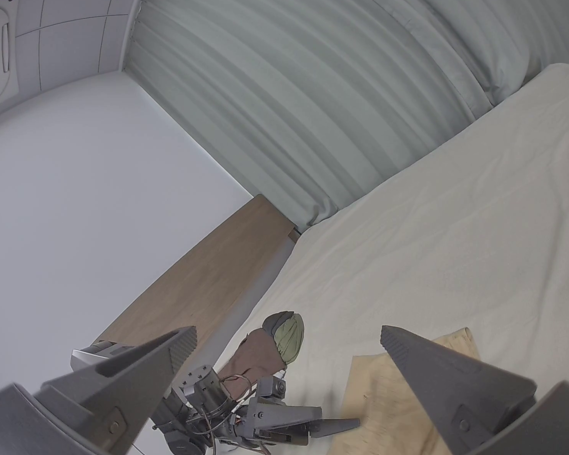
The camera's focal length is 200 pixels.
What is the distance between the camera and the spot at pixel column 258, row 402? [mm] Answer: 180 mm or so.
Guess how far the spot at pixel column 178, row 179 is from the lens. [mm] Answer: The camera is 1304 mm from the spot at pixel column 178, row 179.
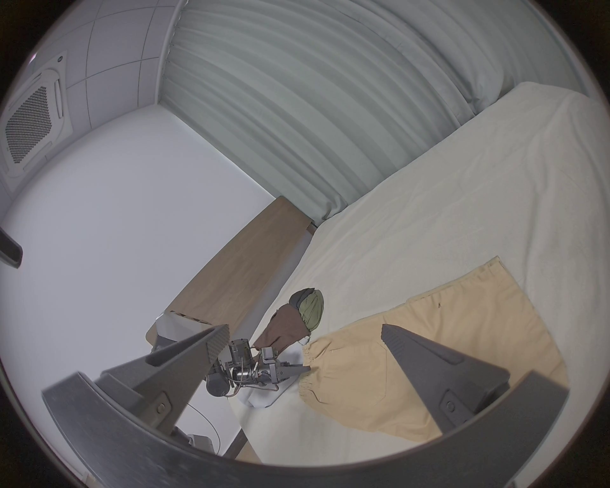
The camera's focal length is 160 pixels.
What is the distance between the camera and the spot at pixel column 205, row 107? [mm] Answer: 1107 mm or so.
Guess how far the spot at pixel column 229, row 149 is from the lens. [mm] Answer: The camera is 1324 mm from the spot at pixel column 229, row 149.
